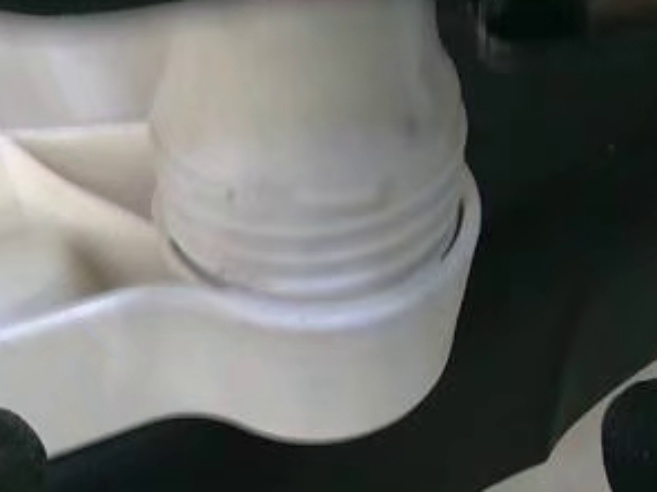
Q: What's the z-distance of the spot at pixel (x=319, y=79) from the camera?
a) 5.3 in
b) 21.6 in
c) 10.7 in
A: a)
Q: the depth at the socket @ (x=315, y=312)?
a) 5.8 in
b) 8.9 in
A: a)
Q: Would you say the spot at pixel (x=50, y=352) sits under 3.3 in away from the camera?
a) Yes
b) No
A: b)
Q: Let me know the depth of the spot at pixel (x=341, y=99).
a) 3.5 in
b) 5.4 in
A: b)
